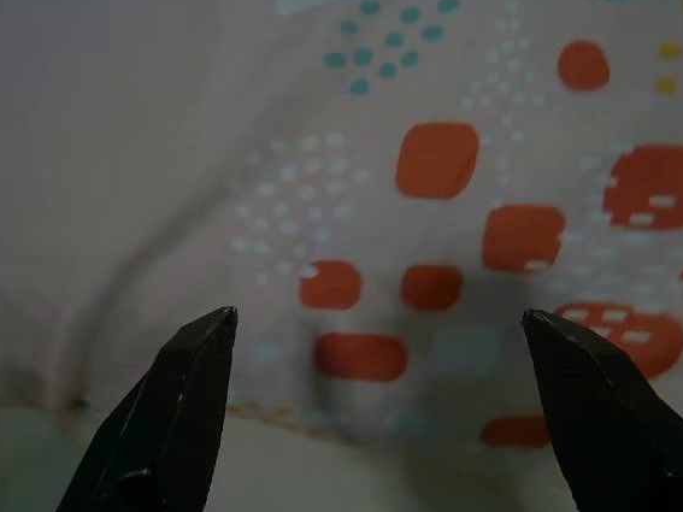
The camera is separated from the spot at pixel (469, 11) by 18 cm.
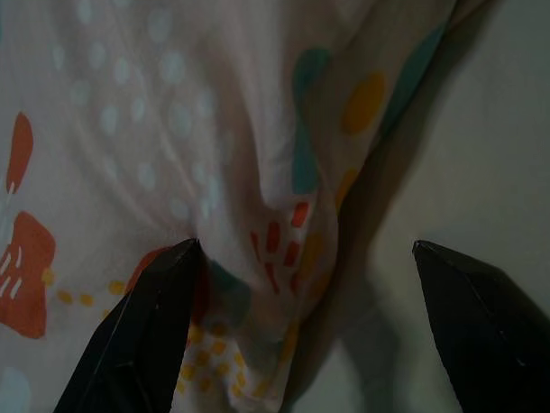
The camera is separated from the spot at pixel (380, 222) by 12 cm.
